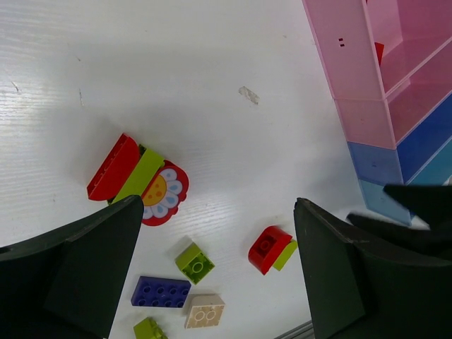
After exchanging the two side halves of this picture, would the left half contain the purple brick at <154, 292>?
no

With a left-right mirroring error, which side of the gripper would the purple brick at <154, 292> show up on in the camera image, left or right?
right

